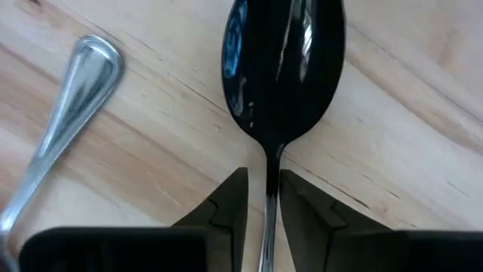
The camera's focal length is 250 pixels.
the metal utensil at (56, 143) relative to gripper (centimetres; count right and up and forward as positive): [-9.5, 1.4, 0.7]
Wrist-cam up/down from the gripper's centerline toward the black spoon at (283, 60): up
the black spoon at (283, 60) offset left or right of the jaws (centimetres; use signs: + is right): 0.4
